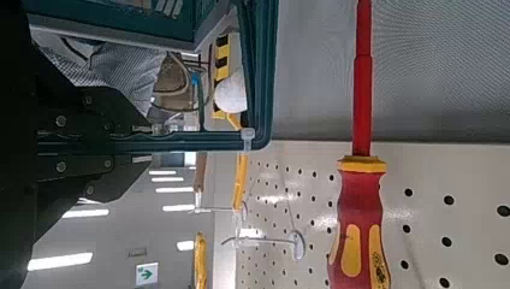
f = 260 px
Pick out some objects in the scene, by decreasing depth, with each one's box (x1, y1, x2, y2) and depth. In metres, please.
1. ceiling light: [155, 187, 194, 193], 3.622 m
2. ceiling light: [162, 205, 195, 212], 3.506 m
3. ceiling light: [177, 241, 195, 252], 3.344 m
4. ceiling light: [63, 210, 109, 218], 3.147 m
5. ceiling light: [28, 253, 93, 271], 2.928 m
6. yellow handled tool: [195, 232, 207, 289], 0.450 m
7. yellow handled tool: [227, 113, 248, 211], 0.298 m
8. white pegboard: [236, 141, 510, 289], 0.182 m
9. red yellow screwdriver: [327, 0, 391, 289], 0.133 m

